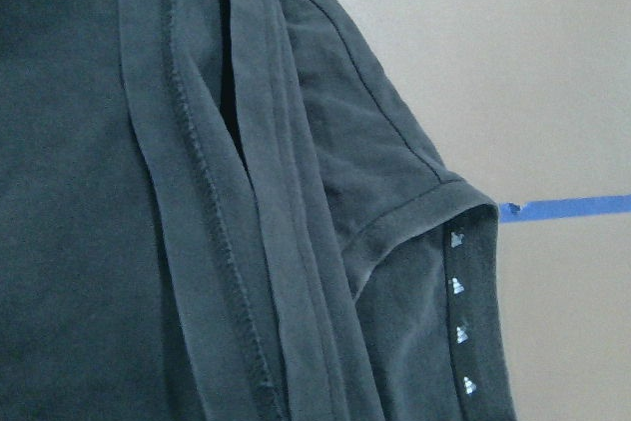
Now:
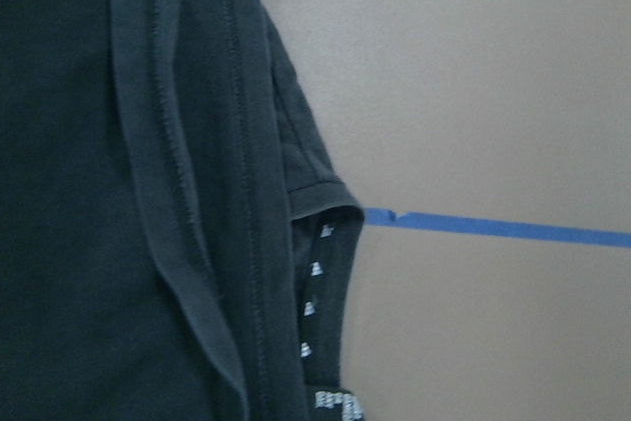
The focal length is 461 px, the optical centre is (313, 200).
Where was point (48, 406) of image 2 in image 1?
out of view
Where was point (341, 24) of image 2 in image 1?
[411, 6]
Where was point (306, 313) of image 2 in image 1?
[458, 340]
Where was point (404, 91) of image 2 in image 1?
[491, 70]
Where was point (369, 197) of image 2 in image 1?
[489, 192]
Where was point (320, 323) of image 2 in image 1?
[477, 350]
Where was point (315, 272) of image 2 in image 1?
[456, 290]
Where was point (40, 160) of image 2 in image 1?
[127, 210]
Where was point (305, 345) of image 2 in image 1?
[466, 380]
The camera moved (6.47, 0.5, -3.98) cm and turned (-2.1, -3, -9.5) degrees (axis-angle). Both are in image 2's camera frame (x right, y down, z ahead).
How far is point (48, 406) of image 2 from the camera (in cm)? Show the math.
Same point in image 1: out of view, so can't triangulate
Estimated depth ≈ 18.5 cm
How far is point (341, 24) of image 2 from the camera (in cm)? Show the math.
Same point in image 1: (411, 6)
Lens distortion: small
With the camera's turn undone = (411, 6) rotated by (2.1, 3, 9.5) degrees = (471, 4)
Disparity in x = 471 − 341 = 130 px
Pixels from centre = 471 − 313 = 158 px
Depth = (focal length × move right − pixels from centre × move ahead) ÷ disparity = (461 × 6.47 − 158 × (-3.98)) ÷ 130 = (2982.67 − (-628.84)) ÷ 130 = 3611.51 ÷ 130 = 27.8 cm
